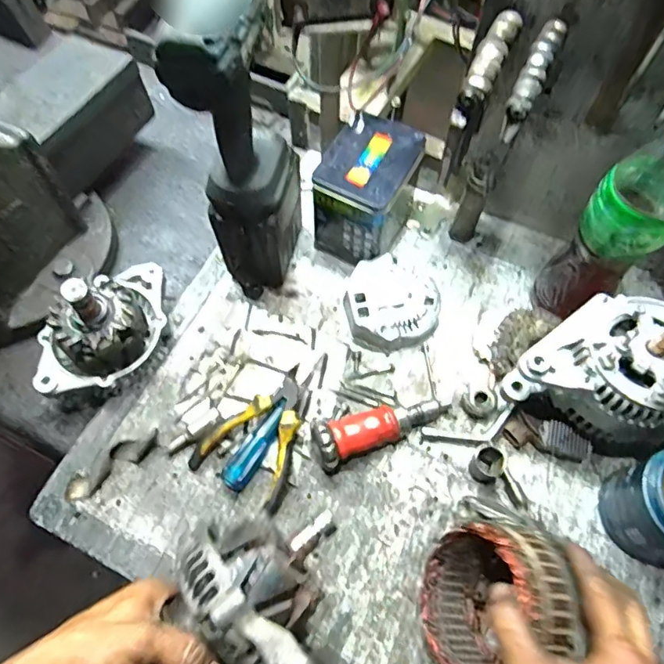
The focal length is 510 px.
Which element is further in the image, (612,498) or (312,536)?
(612,498)

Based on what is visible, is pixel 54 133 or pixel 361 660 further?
pixel 54 133

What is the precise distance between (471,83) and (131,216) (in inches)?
20.00

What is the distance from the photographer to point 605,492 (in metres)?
0.525

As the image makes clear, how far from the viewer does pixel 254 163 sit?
1.645 feet

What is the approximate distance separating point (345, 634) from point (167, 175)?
650mm

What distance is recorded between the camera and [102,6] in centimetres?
112.5

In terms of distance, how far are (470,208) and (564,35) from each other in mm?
212

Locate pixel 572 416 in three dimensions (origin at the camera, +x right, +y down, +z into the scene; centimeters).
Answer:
(24.1, 8.4, 51.4)

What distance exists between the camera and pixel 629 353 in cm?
46.0

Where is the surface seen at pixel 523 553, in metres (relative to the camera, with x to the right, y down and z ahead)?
(0.139, 0.161, 0.371)

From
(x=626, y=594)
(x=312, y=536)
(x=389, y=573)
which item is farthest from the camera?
(x=389, y=573)

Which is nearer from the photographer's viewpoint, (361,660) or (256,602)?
(256,602)

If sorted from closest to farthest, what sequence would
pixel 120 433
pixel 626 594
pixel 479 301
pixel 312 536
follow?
pixel 626 594, pixel 312 536, pixel 120 433, pixel 479 301

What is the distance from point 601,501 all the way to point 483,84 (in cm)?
42.0

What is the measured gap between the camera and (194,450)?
1.782ft

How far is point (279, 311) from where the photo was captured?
2.064 ft

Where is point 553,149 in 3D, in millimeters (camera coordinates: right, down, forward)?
(250, -205, 581)

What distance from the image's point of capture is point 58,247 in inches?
25.58

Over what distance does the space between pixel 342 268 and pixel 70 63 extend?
42.7 cm

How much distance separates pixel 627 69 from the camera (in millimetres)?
452

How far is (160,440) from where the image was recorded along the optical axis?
545 mm

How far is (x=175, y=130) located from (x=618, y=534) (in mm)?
797
